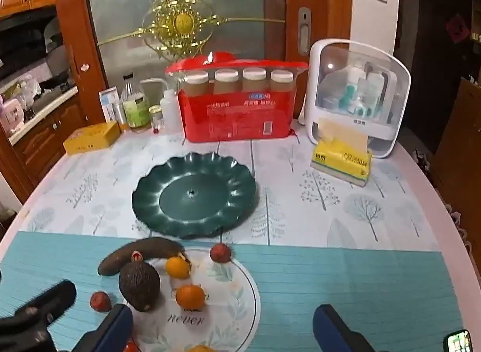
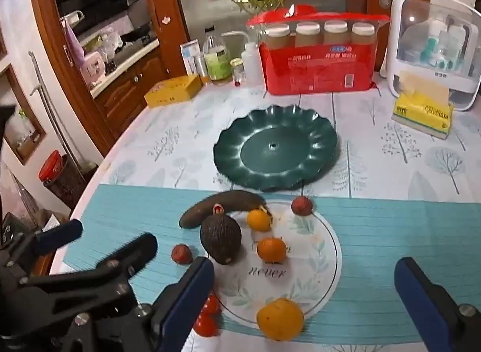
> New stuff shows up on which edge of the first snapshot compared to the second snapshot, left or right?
Right
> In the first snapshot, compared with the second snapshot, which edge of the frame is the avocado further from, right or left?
Right
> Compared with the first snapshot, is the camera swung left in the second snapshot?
Yes
